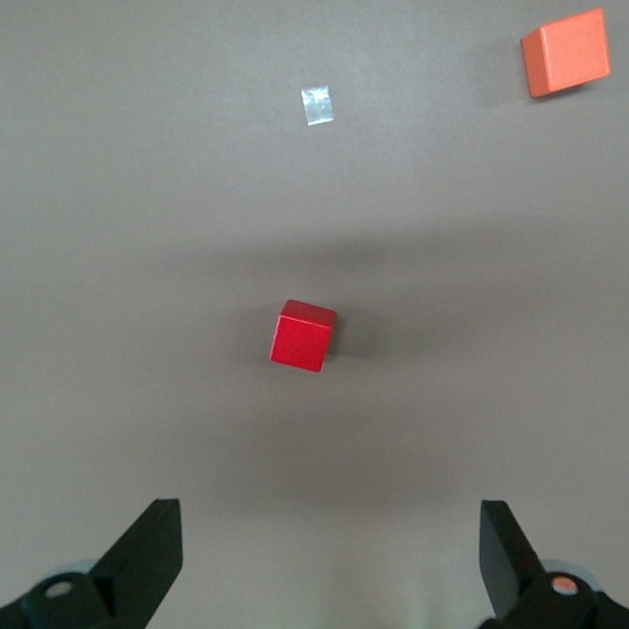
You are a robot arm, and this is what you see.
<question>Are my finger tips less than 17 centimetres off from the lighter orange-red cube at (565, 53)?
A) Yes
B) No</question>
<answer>B) No</answer>
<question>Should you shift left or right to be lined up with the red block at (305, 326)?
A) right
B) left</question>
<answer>B) left</answer>
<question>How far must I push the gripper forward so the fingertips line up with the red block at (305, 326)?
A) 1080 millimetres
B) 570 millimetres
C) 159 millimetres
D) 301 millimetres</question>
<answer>D) 301 millimetres</answer>
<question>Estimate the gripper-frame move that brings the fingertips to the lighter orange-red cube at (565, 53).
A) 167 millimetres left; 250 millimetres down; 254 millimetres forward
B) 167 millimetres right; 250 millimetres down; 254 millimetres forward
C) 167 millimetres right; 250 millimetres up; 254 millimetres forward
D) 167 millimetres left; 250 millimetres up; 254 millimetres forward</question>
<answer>C) 167 millimetres right; 250 millimetres up; 254 millimetres forward</answer>
